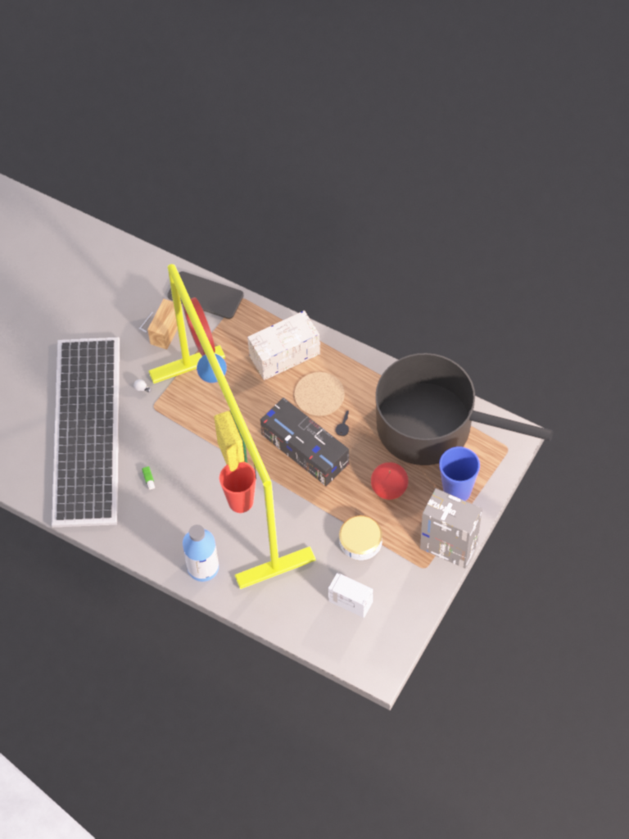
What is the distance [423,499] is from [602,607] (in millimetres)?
971

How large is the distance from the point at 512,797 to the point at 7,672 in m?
1.239

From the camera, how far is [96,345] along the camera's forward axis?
392.9cm

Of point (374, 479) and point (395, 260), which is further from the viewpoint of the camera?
point (395, 260)

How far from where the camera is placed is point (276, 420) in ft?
12.376

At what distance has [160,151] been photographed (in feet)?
17.188

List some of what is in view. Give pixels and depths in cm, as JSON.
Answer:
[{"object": "box", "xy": [450, 528], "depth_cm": 355.6}, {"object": "can", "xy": [360, 537], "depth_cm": 367.8}]

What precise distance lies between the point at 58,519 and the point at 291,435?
19.48 inches

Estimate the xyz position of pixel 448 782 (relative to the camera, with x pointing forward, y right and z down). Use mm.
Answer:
(4342, 312, 843)

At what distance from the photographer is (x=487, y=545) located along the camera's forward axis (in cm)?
463.2

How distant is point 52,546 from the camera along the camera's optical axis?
465.6cm

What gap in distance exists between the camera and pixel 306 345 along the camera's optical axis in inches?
152.20

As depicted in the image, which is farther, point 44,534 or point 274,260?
point 274,260

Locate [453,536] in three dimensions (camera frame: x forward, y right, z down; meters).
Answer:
(3.581, 0.266, 0.224)

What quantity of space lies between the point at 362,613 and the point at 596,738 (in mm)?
1026

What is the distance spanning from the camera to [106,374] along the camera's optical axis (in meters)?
3.898

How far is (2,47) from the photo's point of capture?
213.89 inches

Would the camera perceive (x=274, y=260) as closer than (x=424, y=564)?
No
